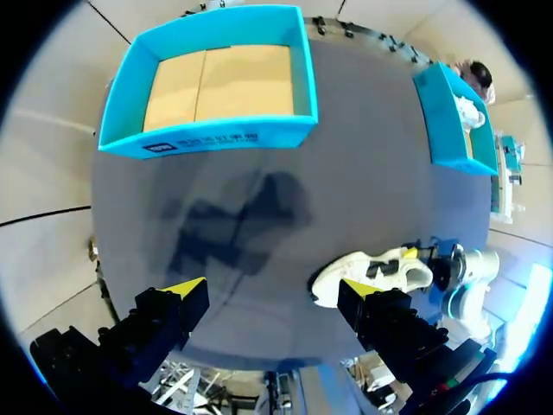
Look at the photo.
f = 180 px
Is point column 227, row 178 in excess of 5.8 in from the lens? yes
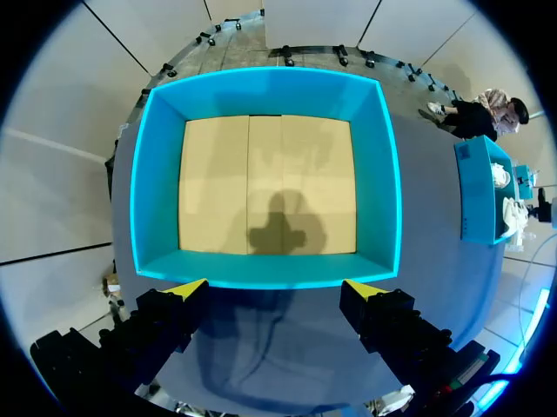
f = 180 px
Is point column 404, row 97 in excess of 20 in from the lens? yes
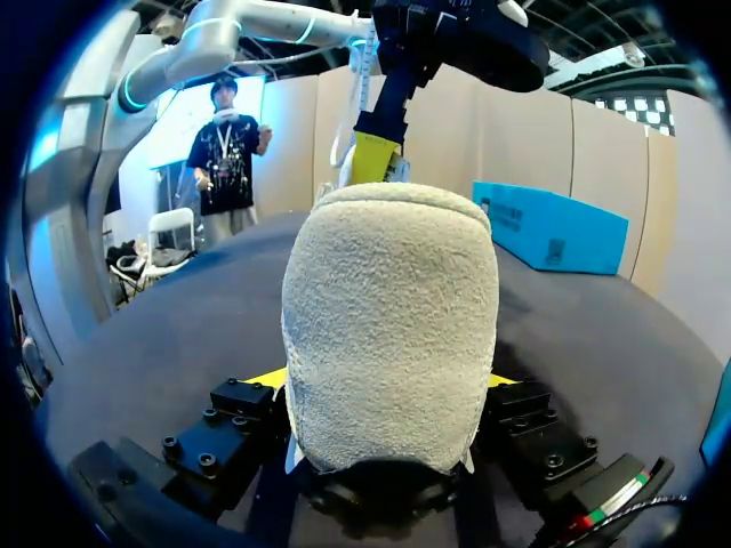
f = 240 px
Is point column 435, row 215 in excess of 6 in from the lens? no
